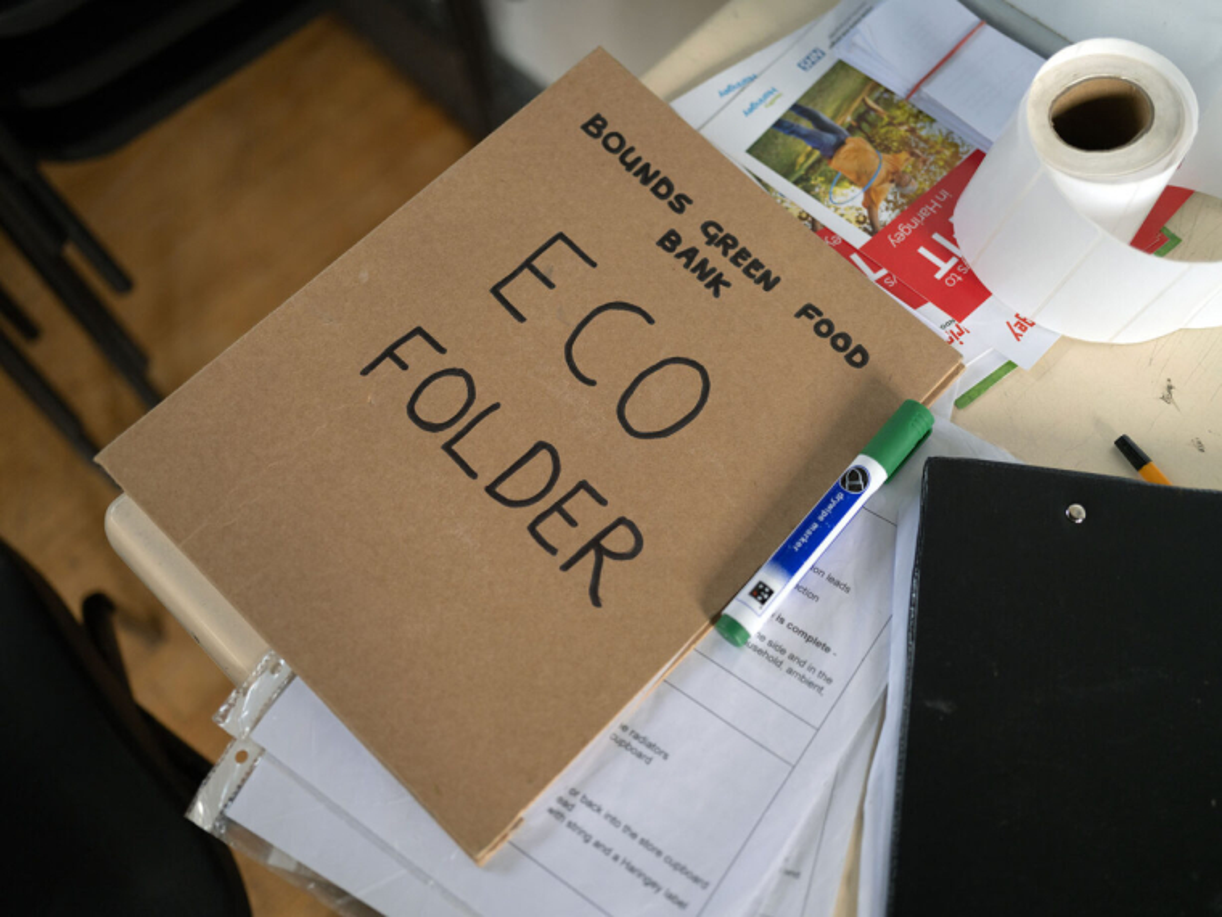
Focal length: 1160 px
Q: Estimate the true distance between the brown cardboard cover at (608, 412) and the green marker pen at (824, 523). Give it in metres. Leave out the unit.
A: 0.106
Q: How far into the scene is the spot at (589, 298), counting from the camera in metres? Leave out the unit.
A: 0.539
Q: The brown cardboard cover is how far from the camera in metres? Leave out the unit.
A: 0.520
